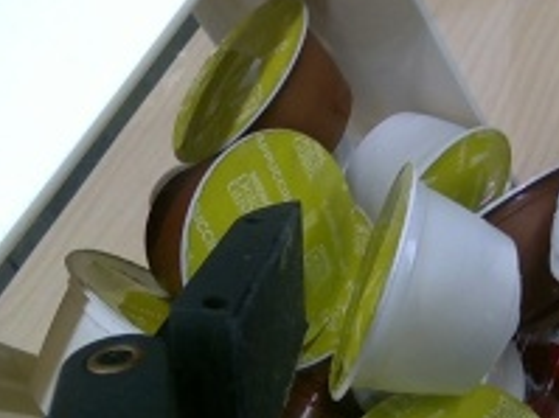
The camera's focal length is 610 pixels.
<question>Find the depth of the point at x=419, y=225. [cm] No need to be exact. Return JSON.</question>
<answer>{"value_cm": 12}</answer>
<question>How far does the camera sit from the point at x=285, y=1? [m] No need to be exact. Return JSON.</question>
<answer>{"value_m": 0.17}</answer>
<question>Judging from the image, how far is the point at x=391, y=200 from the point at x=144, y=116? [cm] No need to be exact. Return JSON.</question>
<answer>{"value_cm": 39}</answer>
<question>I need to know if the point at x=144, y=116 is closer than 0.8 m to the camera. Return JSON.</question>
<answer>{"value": true}</answer>
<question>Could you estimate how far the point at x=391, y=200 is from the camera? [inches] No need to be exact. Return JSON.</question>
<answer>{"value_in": 5}</answer>
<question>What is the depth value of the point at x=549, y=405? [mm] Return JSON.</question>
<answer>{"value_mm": 184}</answer>
